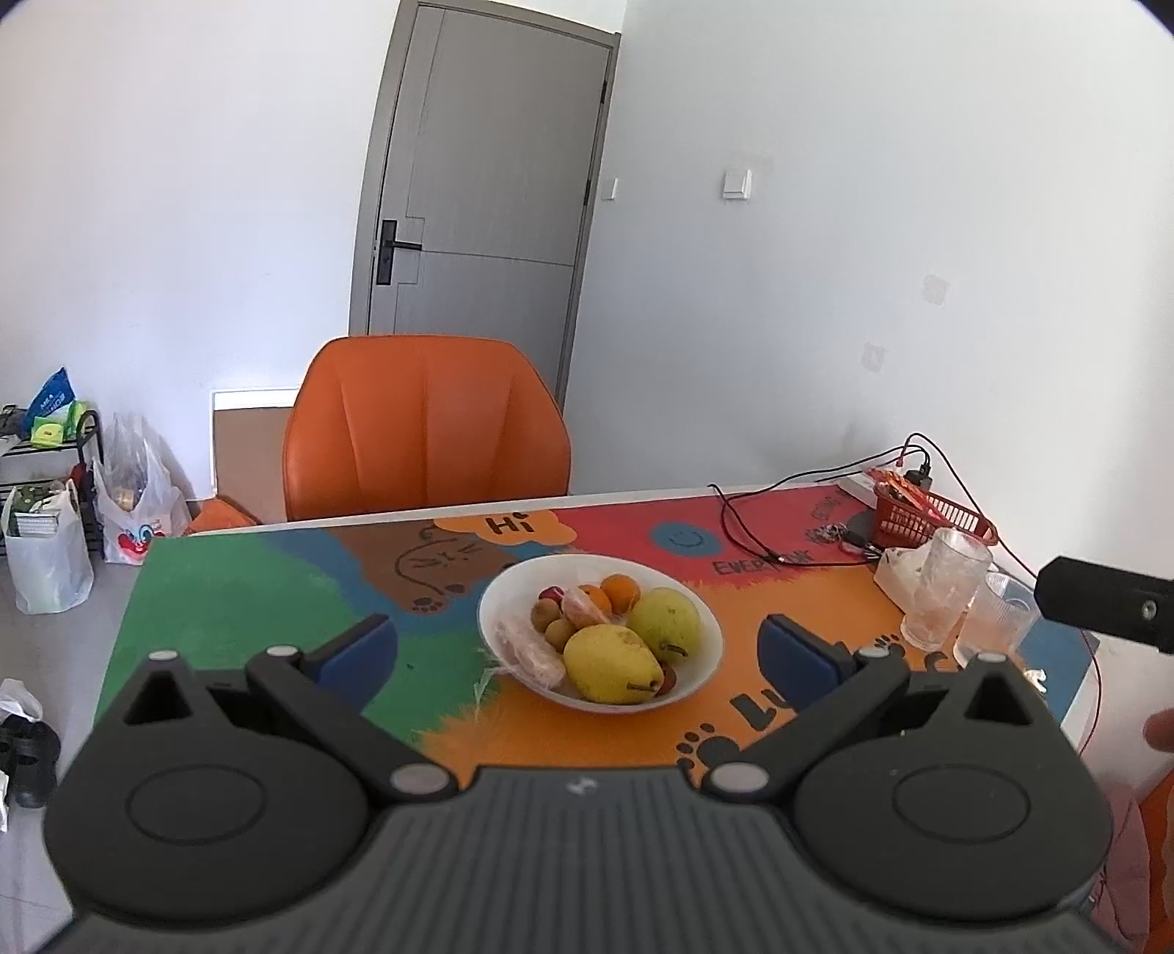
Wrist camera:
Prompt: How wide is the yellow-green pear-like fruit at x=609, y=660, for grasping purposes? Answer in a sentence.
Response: The real-world width of the yellow-green pear-like fruit at x=609, y=660 is close to 5.7cm.

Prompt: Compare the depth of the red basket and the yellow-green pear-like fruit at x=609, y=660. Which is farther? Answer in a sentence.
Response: Given the red basket and the yellow-green pear-like fruit at x=609, y=660, the farther one from the lens is the red basket.

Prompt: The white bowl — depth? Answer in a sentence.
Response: The camera is separated from the white bowl by 46.3cm.

